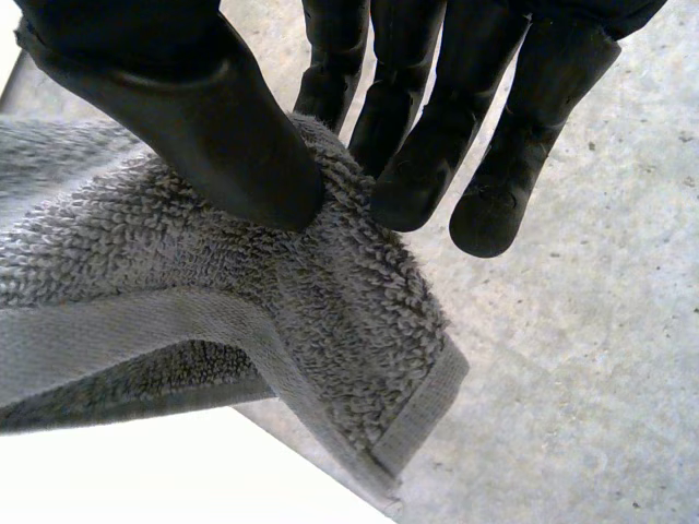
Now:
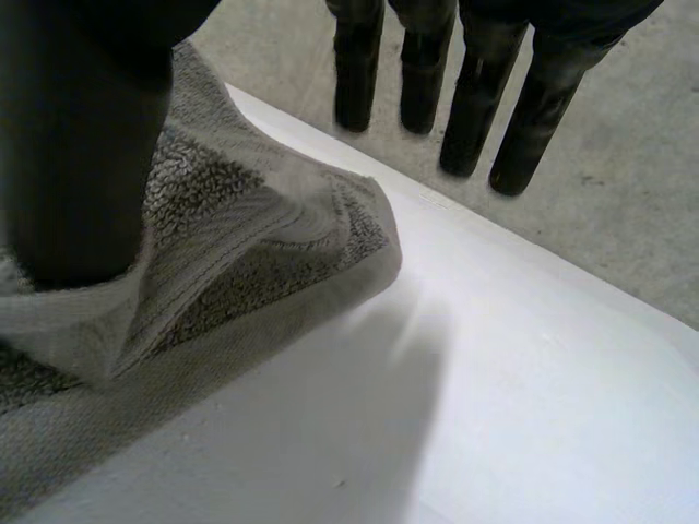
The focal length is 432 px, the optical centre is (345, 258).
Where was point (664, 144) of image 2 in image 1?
[499, 443]
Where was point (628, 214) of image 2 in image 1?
[475, 503]
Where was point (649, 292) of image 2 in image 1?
out of view
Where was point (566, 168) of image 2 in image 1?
[419, 453]
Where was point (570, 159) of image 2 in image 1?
[423, 445]
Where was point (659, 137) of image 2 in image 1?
[494, 436]
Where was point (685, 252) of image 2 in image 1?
out of view
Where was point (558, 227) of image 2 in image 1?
[415, 507]
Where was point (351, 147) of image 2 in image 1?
[228, 409]
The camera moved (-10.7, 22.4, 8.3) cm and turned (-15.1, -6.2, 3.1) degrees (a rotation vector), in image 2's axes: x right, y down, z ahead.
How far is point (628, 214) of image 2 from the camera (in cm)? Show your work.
In image 1: (475, 503)
Lens distortion: small
With the camera's turn undone = (475, 503) rotated by (15.1, 6.2, -3.1) degrees = (521, 368)
Disparity in y = 368 - 214 = 154 px
Pixels from centre = 368 - 258 = 110 px
Depth = (focal length * move down - pixels from centre * move ahead) / disparity = (432 * 22.4 - 110 * 8.3) / 154 = (9676.8 - 913) / 154 = 8763.8 / 154 = 56.9 cm
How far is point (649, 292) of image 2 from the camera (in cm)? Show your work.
In image 1: out of view, so can't triangulate
Depth ≈ 57.2 cm
